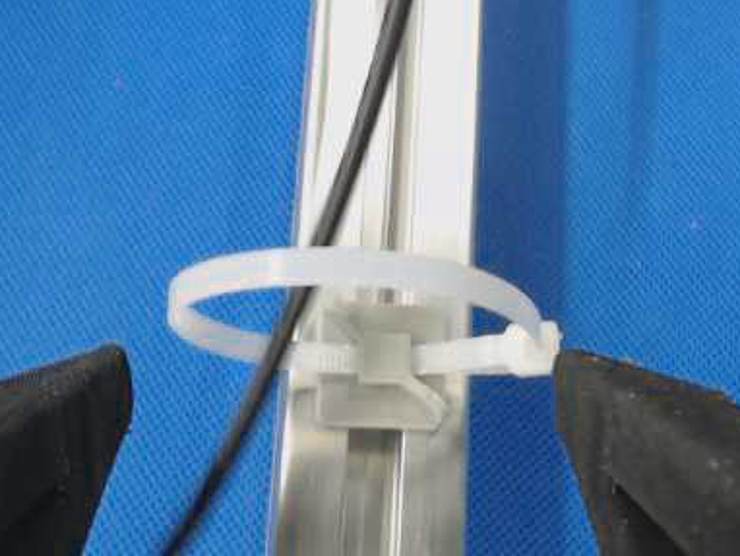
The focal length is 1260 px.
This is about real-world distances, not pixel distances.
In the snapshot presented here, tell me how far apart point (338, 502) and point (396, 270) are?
0.052m

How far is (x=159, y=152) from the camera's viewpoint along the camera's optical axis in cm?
24.1

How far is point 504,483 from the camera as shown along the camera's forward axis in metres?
0.224

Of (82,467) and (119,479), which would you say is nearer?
(82,467)

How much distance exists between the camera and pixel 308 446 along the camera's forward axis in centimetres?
19.3

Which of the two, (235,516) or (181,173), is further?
(181,173)

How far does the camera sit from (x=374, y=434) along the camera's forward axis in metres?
0.196

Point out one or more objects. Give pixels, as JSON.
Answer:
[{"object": "wire", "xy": [198, 506]}]

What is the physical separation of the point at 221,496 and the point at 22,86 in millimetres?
89

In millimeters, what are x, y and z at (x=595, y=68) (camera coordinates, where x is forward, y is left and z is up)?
(256, -45, 42)

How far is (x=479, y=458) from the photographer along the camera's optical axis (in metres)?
0.225

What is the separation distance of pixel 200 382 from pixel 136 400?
0.038 ft

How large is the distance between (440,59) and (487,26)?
1.43 inches

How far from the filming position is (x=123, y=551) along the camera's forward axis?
8.37 inches

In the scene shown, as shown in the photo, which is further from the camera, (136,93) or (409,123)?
(136,93)

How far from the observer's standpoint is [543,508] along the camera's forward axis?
223 millimetres

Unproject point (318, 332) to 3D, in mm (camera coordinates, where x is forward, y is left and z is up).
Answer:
(194, 8, -8)

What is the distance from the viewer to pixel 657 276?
0.790 feet
